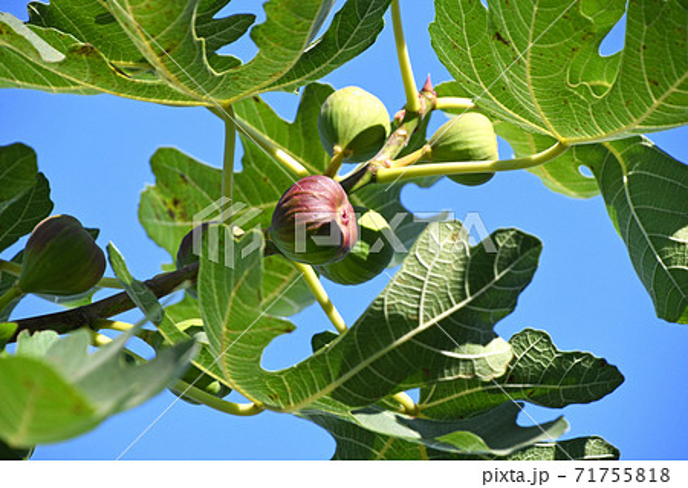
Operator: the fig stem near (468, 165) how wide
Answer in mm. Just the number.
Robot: 6
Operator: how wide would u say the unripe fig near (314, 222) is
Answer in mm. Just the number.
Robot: 41
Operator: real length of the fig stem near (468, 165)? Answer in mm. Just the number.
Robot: 101
